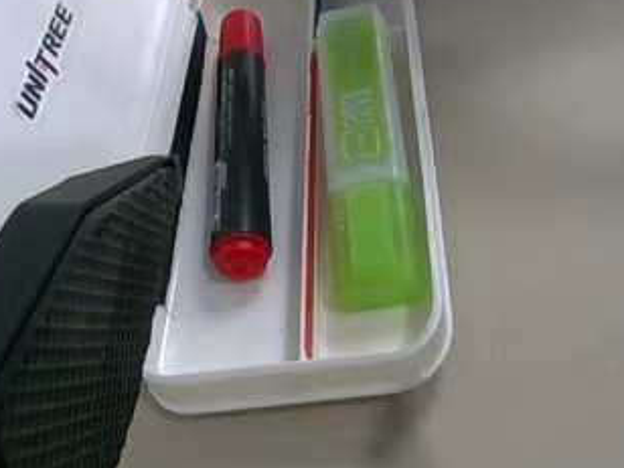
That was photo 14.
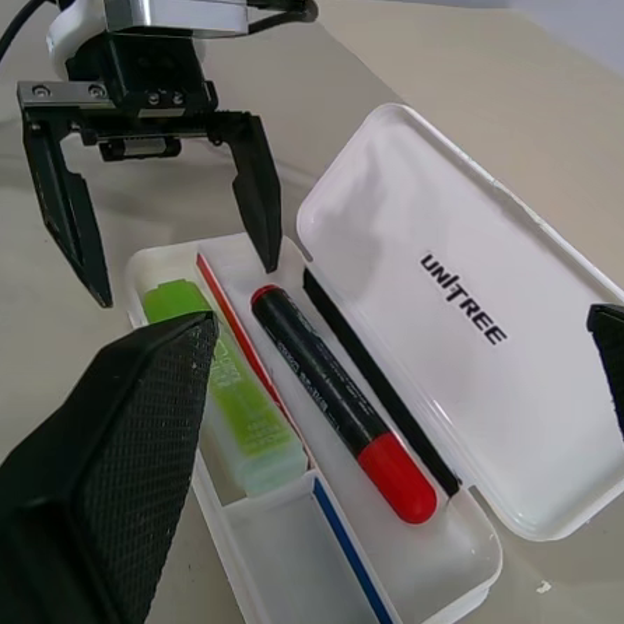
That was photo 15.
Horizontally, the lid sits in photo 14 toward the left.
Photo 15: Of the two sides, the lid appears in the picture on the right.
